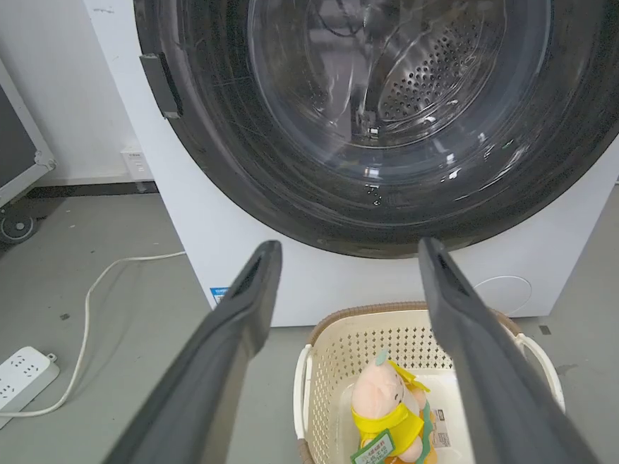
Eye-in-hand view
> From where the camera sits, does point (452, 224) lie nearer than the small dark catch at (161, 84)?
No.
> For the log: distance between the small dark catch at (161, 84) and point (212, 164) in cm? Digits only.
9
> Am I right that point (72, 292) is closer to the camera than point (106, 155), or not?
Yes.
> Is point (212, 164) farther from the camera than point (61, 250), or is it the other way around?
point (61, 250)
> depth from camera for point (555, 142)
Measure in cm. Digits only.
34
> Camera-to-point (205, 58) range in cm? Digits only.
36
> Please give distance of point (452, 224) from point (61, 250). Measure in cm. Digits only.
103
